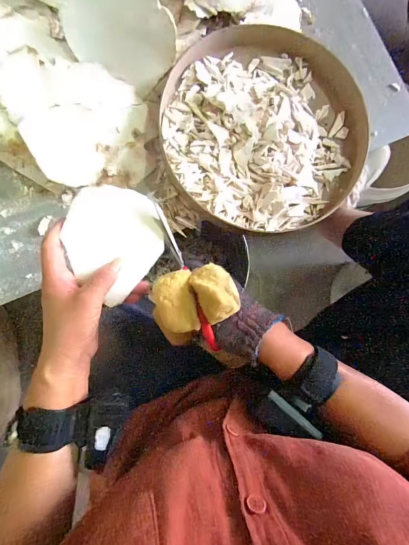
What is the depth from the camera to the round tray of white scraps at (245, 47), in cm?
42.9
